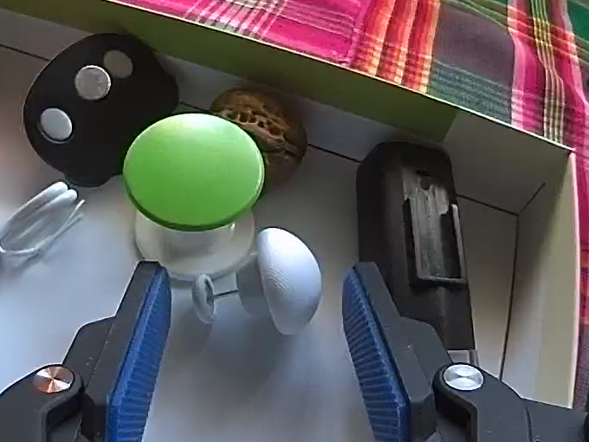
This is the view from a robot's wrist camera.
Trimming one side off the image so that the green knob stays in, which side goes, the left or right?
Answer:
Right.
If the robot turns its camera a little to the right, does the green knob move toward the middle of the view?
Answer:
No.
